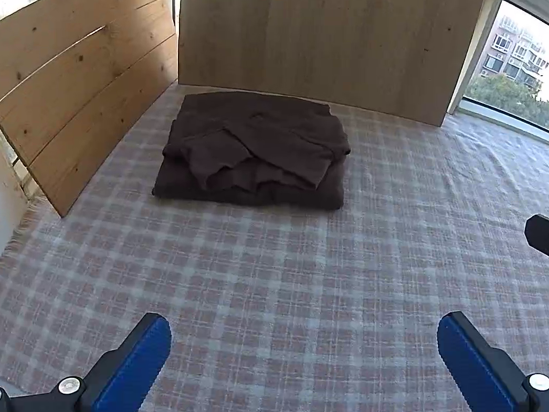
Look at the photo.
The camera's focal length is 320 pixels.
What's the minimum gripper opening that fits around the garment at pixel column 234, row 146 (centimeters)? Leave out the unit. 24.6
